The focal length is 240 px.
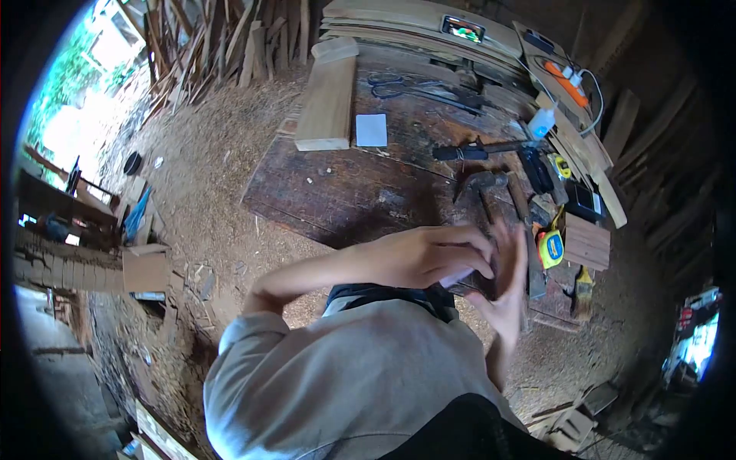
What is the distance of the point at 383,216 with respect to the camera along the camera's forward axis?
403 mm

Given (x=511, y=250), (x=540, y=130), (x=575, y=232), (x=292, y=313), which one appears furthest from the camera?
(x=292, y=313)

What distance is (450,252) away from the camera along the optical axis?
0.681 feet

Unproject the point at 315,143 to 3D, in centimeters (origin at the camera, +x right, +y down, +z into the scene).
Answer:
(-10.3, -16.3, 39.6)

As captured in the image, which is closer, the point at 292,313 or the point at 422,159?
the point at 422,159

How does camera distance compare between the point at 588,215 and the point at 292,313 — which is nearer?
the point at 588,215

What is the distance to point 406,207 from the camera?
1.343 ft

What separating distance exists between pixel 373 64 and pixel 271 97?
1402mm

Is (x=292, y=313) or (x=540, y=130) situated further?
(x=292, y=313)

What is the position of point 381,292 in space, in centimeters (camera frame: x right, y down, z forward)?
(2.4, 14.1, 55.0)

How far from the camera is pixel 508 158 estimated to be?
43.2 cm

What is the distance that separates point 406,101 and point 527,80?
61.8 cm

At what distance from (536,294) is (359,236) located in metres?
0.36

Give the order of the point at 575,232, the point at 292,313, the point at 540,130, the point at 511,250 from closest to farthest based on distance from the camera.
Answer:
the point at 511,250, the point at 575,232, the point at 540,130, the point at 292,313

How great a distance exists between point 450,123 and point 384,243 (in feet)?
1.14

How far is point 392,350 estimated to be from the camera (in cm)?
27.1

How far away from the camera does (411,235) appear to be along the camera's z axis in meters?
0.23

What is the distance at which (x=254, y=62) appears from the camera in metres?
1.42

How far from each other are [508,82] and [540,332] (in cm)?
146.1

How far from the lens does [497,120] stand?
1.495 feet

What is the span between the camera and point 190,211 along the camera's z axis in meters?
1.29

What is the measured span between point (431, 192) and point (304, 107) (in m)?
0.30

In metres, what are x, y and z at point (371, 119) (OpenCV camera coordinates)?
(-0.001, -0.230, 0.435)
